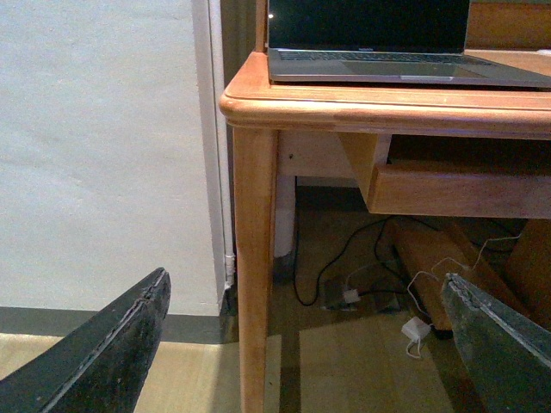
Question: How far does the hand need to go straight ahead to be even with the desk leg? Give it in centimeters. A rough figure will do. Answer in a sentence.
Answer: The fingertips would draw level with the desk leg after a forward move of 23 cm.

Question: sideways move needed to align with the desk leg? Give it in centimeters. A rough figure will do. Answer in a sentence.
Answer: To line the gripper up with the desk leg, it needs to move 3 cm left.

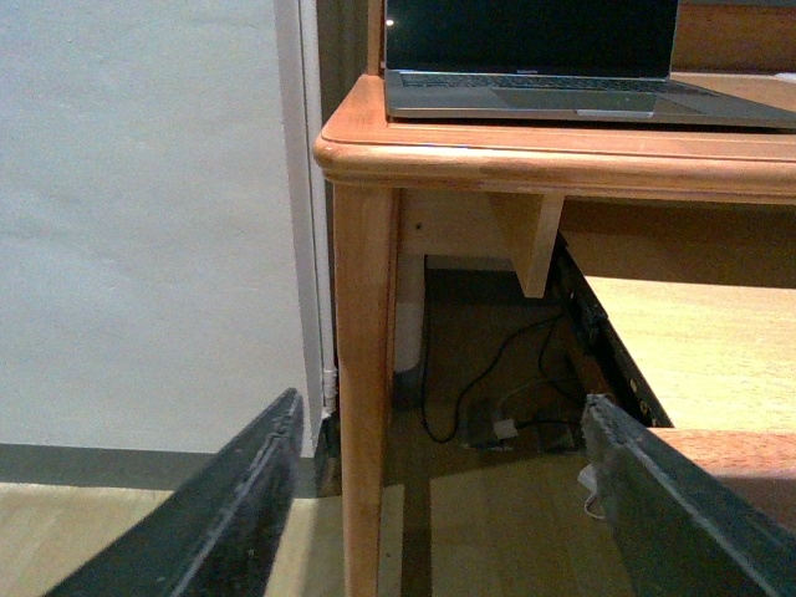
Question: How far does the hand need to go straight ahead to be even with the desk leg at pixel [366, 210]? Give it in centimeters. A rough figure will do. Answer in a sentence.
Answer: The fingertips would draw level with the desk leg at pixel [366, 210] after a forward move of 22 cm.

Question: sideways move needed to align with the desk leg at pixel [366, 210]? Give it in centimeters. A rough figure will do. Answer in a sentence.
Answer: To line the gripper up with the desk leg at pixel [366, 210], it needs to move 3 cm left.

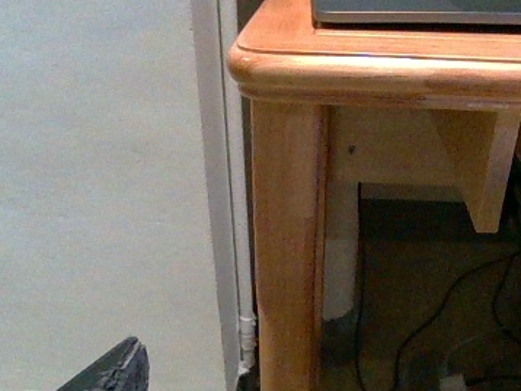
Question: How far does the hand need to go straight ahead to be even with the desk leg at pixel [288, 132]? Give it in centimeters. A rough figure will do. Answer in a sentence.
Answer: The fingertips would draw level with the desk leg at pixel [288, 132] after a forward move of 22 cm.

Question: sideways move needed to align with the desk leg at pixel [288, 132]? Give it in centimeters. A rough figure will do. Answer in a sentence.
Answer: To line the gripper up with the desk leg at pixel [288, 132], it needs to move 3 cm left.

